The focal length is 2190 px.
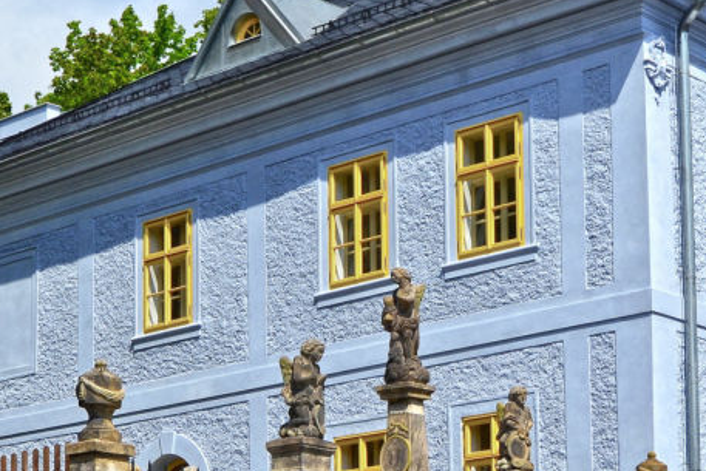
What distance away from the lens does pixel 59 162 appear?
28.3 metres

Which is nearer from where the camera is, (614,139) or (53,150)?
(614,139)

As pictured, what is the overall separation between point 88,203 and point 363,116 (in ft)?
16.6

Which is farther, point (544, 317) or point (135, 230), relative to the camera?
point (135, 230)

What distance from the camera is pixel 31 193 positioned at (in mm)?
28884

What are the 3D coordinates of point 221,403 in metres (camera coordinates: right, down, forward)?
(-1.53, 1.97, 25.68)

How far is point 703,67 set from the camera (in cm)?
2275

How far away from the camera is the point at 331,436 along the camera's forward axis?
24.2m

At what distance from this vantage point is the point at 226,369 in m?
25.7

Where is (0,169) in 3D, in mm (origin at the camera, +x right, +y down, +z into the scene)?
(-4584, -863, 28848)

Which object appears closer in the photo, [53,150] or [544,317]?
[544,317]

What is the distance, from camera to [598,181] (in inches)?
868

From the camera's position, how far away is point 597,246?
72.0ft

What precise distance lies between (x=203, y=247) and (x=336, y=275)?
7.98 feet

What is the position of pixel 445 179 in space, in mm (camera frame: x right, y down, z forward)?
(995, -597, 23515)

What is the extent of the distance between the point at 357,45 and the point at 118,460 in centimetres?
1192

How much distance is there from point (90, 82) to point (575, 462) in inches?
728

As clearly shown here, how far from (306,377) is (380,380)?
840 cm

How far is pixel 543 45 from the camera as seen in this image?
2282 cm

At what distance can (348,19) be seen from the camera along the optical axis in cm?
2641

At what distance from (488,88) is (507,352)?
9.44 ft
